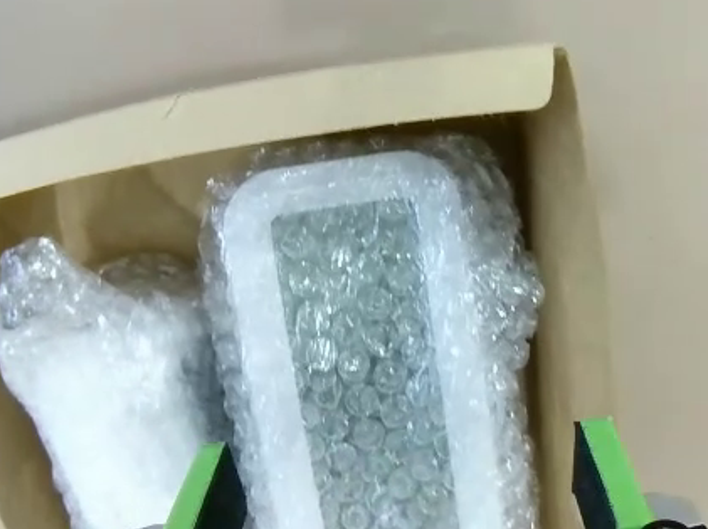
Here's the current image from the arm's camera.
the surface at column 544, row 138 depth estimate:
15.8 cm
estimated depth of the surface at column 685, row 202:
20.4 cm
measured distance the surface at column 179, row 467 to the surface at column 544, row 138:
13.9 cm
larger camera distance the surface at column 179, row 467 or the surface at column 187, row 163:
the surface at column 187, row 163
